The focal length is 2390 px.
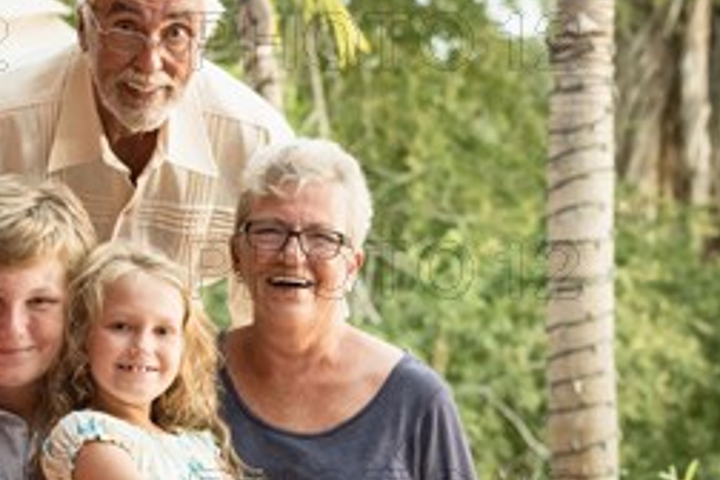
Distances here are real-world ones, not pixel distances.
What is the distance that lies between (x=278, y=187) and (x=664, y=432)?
8.73 meters

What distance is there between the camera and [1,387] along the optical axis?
11.0ft

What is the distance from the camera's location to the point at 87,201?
3839mm

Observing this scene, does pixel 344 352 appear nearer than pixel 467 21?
Yes

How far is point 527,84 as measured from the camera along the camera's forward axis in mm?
11725

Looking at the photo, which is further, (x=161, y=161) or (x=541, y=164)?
(x=541, y=164)

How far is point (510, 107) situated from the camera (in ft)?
37.8

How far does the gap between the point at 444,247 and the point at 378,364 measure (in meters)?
7.09

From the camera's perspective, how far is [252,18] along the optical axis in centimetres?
759

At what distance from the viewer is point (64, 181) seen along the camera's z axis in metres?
3.81

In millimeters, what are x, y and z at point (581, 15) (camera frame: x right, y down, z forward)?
(642, -650, 6952)

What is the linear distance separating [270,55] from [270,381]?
4.15 meters

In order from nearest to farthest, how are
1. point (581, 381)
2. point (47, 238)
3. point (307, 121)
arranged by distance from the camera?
point (47, 238), point (581, 381), point (307, 121)

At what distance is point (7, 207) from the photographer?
3.31m

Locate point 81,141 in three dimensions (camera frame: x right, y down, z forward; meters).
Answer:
(-0.44, -0.15, 3.78)

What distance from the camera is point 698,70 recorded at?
13.2m

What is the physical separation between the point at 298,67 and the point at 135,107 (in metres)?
7.24

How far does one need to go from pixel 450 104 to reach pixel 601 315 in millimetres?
4297

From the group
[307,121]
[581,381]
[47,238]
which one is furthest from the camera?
[307,121]

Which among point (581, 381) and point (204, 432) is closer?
point (204, 432)

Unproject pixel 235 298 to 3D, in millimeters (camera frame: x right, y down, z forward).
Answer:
(-201, 95, 3896)

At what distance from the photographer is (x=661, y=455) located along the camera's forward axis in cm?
1192

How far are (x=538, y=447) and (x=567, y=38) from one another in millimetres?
4184
